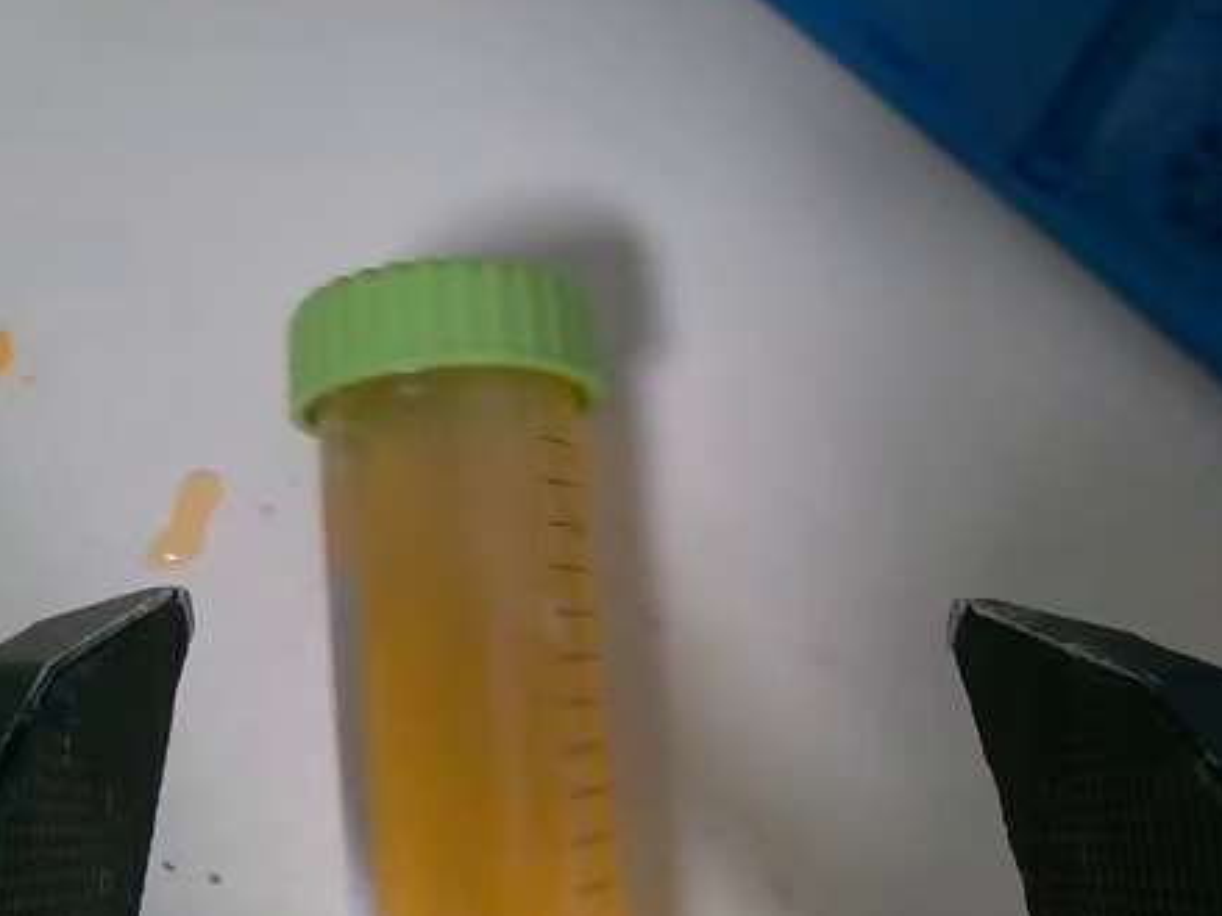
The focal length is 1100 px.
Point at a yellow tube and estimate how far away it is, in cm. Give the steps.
Pixel: (471, 750)
Endpoints: (341, 750), (607, 736)
Apparent size = sqrt((607 - 341)^2 + (750 - 736)^2) = 266 px
True size ≈ 2.9 cm
Distance = focal length * true size / apparent size = 1100 * 2.9 / 266 = 12.0 cm
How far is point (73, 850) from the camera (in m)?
0.073
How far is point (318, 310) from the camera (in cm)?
12.3
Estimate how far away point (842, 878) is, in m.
0.130
